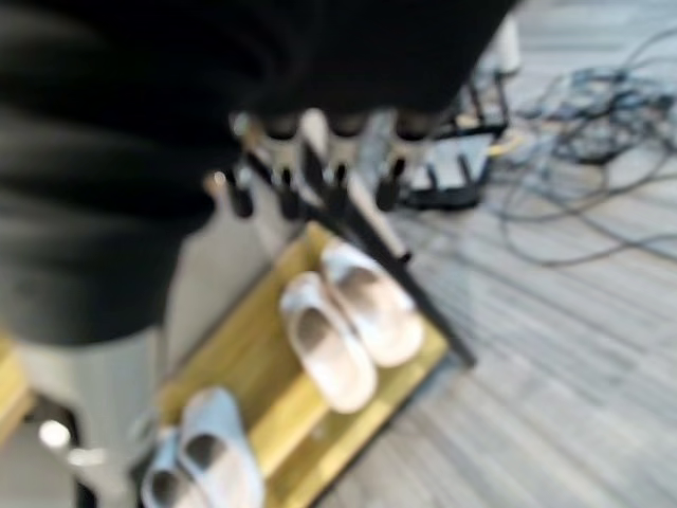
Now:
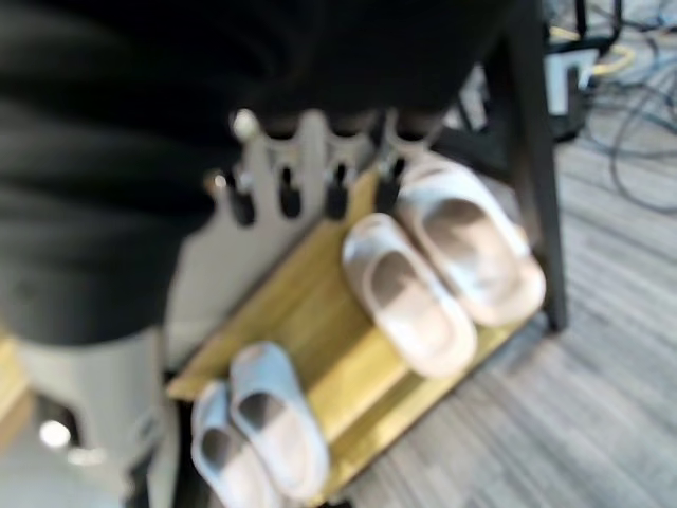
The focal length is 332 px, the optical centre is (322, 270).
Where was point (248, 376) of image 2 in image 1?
[196, 419]
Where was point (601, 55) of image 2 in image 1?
[496, 138]
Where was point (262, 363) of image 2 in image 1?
[210, 407]
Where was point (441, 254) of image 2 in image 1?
[351, 308]
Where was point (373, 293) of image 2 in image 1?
[300, 341]
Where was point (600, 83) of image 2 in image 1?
[495, 161]
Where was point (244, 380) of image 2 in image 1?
[193, 423]
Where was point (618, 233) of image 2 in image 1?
[513, 283]
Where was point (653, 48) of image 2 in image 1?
[536, 132]
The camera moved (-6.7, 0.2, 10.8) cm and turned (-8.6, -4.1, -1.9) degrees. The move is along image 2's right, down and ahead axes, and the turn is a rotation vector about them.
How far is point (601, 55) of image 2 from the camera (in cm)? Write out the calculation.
Same point in image 1: (496, 138)
Lens distortion: small
With the camera's turn undone = (496, 138) rotated by (8.6, 4.1, 1.9) degrees = (548, 76)
Parallax in x = 548 - 601 = -53 px
Pixels from centre = 548 - 322 = 226 px
Depth = (focal length * move right - pixels from centre * move ahead) / parallax = (332 * (-6.7) - 226 * 10.8) / (-53) = (-2224.4 - 2440.8) / (-53) = -4665.2 / (-53) = 88.0 cm
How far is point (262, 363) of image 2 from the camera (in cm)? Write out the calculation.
Same point in image 1: (210, 407)
Lens distortion: small
With the camera's turn undone = (210, 407) rotated by (8.6, 4.1, 1.9) degrees = (237, 346)
Parallax in x = 237 - 262 = -25 px
Pixels from centre = 237 - 322 = -85 px
Depth = (focal length * move right - pixels from centre * move ahead) / parallax = (332 * (-6.7) - (-85) * 10.8) / (-25) = (-2224.4 - (-918)) / (-25) = -1306.4 / (-25) = 52.3 cm
